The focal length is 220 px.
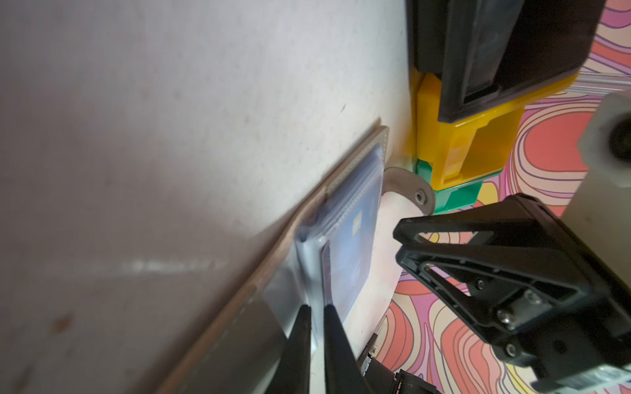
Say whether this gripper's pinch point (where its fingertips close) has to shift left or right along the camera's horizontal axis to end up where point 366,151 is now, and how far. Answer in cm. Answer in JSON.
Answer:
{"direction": "right", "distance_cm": 2.5}

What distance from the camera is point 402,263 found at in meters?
0.155

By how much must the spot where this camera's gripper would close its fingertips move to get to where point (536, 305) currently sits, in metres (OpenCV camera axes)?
(0.128, 0.010, 0.034)

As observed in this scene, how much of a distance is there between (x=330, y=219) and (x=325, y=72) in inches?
1.90

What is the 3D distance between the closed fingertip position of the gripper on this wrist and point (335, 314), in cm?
1.3

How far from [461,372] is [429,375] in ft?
0.282

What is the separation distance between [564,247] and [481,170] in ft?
0.378

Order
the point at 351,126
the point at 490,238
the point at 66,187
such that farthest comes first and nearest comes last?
the point at 490,238
the point at 351,126
the point at 66,187

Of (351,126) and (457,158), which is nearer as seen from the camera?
(351,126)

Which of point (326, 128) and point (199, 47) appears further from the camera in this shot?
point (326, 128)

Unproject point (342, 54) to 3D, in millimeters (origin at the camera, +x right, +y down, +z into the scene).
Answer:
(8, -40, 67)

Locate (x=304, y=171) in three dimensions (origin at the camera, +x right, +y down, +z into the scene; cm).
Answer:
(-0.4, -0.7, 7.1)

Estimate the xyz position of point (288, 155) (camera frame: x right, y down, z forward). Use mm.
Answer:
(-8, -10, 62)

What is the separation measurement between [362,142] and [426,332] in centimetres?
75.9

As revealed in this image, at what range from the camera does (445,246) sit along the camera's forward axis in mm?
144

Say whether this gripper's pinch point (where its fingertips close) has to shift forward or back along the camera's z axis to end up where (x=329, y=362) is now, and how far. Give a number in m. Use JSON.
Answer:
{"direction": "back", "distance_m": 0.029}

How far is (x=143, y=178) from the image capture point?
3.7cm

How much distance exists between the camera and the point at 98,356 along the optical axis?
0.133ft

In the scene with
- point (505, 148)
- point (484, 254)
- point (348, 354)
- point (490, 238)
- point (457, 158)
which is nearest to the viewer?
point (348, 354)

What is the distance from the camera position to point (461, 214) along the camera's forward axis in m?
0.156

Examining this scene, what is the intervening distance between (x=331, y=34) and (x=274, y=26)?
21mm

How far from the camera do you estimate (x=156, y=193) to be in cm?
3.9

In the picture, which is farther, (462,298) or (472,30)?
(462,298)

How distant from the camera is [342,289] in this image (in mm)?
120

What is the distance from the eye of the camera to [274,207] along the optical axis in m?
0.065

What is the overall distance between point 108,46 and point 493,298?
0.201 m

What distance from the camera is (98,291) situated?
3.7 centimetres
